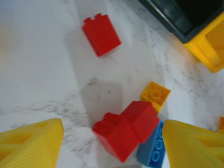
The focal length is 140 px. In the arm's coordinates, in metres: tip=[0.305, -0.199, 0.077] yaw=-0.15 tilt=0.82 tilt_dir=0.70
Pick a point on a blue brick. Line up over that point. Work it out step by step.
Blue brick: at (151, 151)
Where the gripper would land: (77, 113)
Gap right in the picture ≈ 0.093 m
Gap up in the picture ≈ -0.054 m
Picture right, in the arm's axes = (cos(yaw), sin(yaw)) = (cos(-0.15), sin(-0.15)) = (0.989, -0.149)
Picture up, in the arm's axes = (-sin(yaw), cos(yaw)) = (0.149, 0.989)
Move = gap right * picture right + gap up * picture up = 0.093 * (0.989, -0.149) + (-0.054) * (0.149, 0.989) = (0.084, -0.067) m
New position = tip + move = (0.305, -0.199) + (0.084, -0.067) = (0.389, -0.266) m
Distance to move = sqrt(0.084^2 + (-0.067)^2) = 0.107 m
Already lined up (within 0.02 m)? 0.107 >= 0.02, so no
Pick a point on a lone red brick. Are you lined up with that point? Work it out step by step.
Lone red brick: at (101, 34)
Where the gripper would land: (77, 113)
Gap right in the picture ≈ 0.020 m
Gap up in the picture ≈ 0.088 m
Picture right, in the arm's axes = (cos(yaw), sin(yaw)) = (cos(-0.15), sin(-0.15)) = (0.989, -0.149)
Picture up, in the arm's axes = (-sin(yaw), cos(yaw)) = (0.149, 0.989)
Move = gap right * picture right + gap up * picture up = 0.020 * (0.989, -0.149) + 0.088 * (0.149, 0.989) = (0.033, 0.084) m
New position = tip + move = (0.305, -0.199) + (0.033, 0.084) = (0.338, -0.115) m
Distance to move = sqrt(0.033^2 + 0.084^2) = 0.090 m
Lined up (within 0.02 m)? 0.090 >= 0.02, so no
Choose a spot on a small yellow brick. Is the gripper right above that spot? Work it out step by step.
Small yellow brick: at (156, 95)
Where the gripper would land: (77, 113)
Gap right in the picture ≈ 0.109 m
Gap up in the picture ≈ 0.019 m
Picture right, in the arm's axes = (cos(yaw), sin(yaw)) = (cos(-0.15), sin(-0.15)) = (0.989, -0.149)
Picture up, in the arm's axes = (-sin(yaw), cos(yaw)) = (0.149, 0.989)
Move = gap right * picture right + gap up * picture up = 0.109 * (0.989, -0.149) + 0.019 * (0.149, 0.989) = (0.111, 0.003) m
New position = tip + move = (0.305, -0.199) + (0.111, 0.003) = (0.416, -0.196) m
Distance to move = sqrt(0.111^2 + 0.003^2) = 0.111 m
Lined up (within 0.02 m)? 0.111 >= 0.02, so no
